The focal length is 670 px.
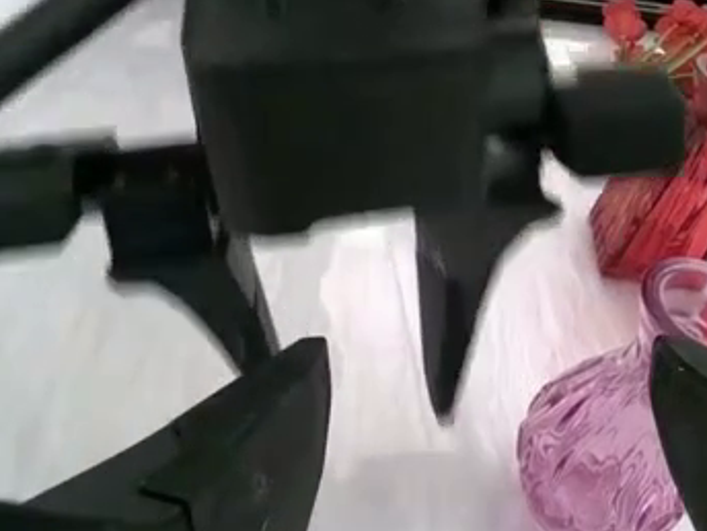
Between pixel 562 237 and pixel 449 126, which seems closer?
pixel 449 126

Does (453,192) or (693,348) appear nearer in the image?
(693,348)

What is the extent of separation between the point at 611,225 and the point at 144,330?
8.98 inches

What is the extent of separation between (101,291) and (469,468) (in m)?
0.171

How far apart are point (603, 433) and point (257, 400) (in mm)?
145

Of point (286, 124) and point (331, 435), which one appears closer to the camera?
point (286, 124)

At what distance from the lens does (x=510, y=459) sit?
0.842 ft

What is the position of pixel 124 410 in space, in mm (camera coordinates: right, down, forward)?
(-84, 54, 258)

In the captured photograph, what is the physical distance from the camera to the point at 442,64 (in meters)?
0.103

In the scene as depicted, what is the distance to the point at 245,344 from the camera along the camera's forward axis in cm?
18.5

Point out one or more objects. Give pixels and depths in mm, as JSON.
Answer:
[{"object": "pink vase", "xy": [607, 437], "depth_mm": 193}]

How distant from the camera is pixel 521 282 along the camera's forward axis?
12.80 inches

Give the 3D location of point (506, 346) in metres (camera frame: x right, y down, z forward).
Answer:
(0.070, 0.037, 0.296)

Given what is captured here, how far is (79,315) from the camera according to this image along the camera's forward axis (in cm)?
28.6

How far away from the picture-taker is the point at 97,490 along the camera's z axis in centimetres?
6.3

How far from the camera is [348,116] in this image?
0.344ft

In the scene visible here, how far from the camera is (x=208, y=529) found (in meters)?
0.063

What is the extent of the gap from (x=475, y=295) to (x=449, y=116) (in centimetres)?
8.6
